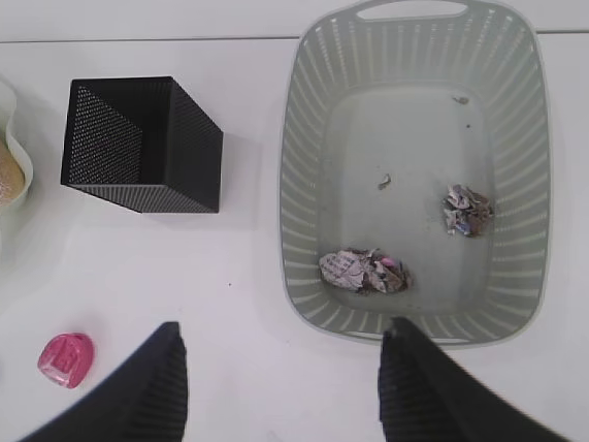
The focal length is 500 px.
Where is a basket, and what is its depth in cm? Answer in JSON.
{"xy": [303, 156], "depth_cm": 36.9}
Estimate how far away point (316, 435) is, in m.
0.380
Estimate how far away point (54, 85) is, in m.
0.474
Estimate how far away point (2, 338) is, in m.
0.443
